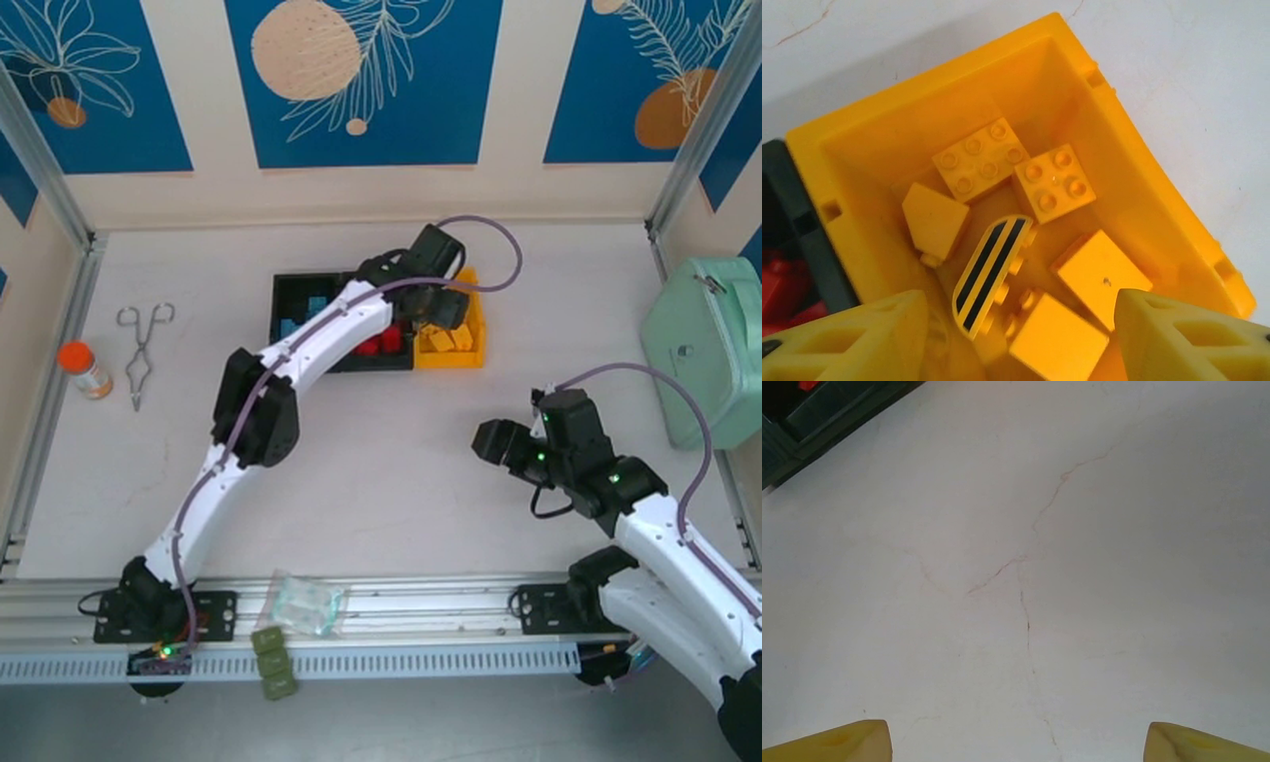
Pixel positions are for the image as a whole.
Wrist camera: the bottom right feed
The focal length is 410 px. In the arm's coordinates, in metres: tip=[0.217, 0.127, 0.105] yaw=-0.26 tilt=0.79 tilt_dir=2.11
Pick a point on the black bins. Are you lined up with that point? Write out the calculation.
Black bins: pixel (778, 433)
Going straight down, the gripper lands at: (1148, 686)
Offset right in the picture ≈ -0.242 m
Offset up in the picture ≈ 0.157 m
Picture right, in the arm's axes = (cos(yaw), sin(yaw)) = (cos(-0.26), sin(-0.26)) = (0.966, -0.257)
Picture up, in the arm's axes = (-sin(yaw), cos(yaw)) = (0.257, 0.966)
Move = offset right * picture right + offset up * picture up = -0.242 * (0.966, -0.257) + 0.157 * (0.257, 0.966) = (-0.193, 0.214) m
Target = tip + move = (0.217, 0.127) + (-0.193, 0.214) = (0.024, 0.341) m
Distance to move = sqrt((-0.193)^2 + 0.214^2) = 0.288 m
Lined up (within 0.02 m)? 0.288 >= 0.02, so no
